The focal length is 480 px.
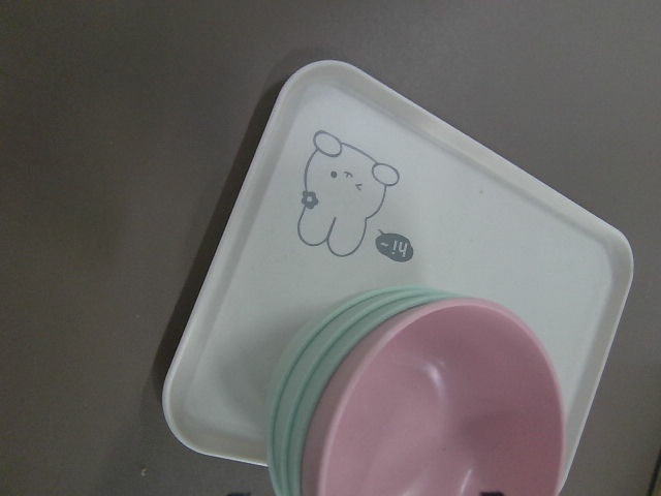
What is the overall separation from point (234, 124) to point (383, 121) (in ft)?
0.296

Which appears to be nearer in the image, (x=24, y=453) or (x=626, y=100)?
(x=24, y=453)

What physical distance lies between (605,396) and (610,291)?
0.087 metres

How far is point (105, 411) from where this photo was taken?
240 mm

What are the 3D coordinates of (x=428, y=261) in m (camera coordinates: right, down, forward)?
(0.063, 0.007, 0.311)

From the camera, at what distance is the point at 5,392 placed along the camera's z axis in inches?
8.73

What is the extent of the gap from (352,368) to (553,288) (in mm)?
224

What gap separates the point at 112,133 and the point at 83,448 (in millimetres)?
156

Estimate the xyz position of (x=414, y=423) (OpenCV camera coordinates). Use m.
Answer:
(0.047, 0.097, 0.271)

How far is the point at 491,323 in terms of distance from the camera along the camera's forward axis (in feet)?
0.759

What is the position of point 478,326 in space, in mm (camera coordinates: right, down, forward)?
(72, 37, 235)

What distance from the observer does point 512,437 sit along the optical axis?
0.837 feet

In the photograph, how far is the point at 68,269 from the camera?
0.753 ft

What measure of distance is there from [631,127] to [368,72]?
23.8 centimetres

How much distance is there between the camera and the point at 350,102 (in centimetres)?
28.0

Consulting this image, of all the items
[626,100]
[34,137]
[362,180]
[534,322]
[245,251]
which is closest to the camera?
[34,137]

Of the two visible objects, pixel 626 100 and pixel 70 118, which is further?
pixel 626 100

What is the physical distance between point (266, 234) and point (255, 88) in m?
0.079

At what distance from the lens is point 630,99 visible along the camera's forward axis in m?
0.378

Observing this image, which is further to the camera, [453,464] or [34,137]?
[453,464]

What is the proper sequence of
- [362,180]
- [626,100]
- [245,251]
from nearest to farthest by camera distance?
[245,251], [362,180], [626,100]

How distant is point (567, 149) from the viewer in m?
0.355

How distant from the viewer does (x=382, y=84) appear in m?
0.279
